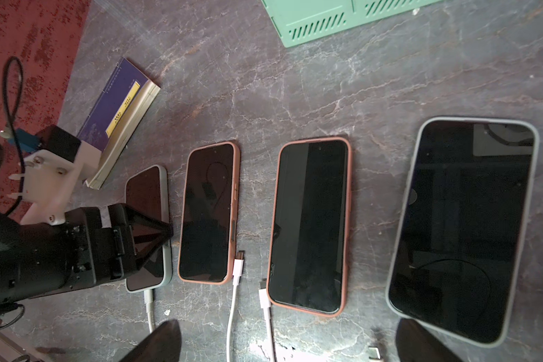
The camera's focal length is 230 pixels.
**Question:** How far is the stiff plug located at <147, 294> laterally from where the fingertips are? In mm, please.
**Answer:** Estimate: 172 mm left.

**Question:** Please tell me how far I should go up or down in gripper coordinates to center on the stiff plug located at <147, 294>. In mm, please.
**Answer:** It's 135 mm down.

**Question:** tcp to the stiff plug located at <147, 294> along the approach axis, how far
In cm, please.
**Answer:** 14.6 cm ahead.

